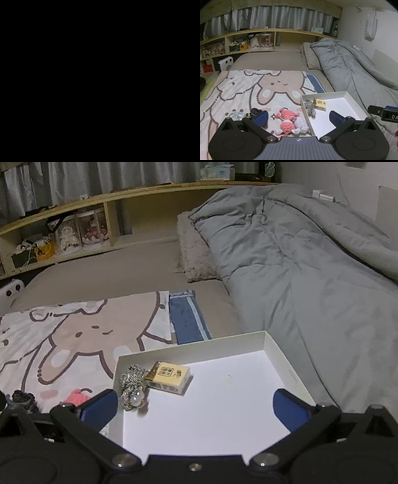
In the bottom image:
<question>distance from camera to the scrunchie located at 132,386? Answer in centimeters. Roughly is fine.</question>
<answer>41 centimeters</answer>
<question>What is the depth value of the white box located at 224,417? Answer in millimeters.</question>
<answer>382 millimeters</answer>
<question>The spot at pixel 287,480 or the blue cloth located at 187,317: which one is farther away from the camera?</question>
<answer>The blue cloth located at 187,317</answer>
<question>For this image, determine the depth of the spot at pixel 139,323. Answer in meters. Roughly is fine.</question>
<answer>0.62 meters</answer>
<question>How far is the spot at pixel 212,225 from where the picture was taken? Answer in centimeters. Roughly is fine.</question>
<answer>80 centimeters</answer>
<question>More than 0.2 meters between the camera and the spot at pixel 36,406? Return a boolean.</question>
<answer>True</answer>
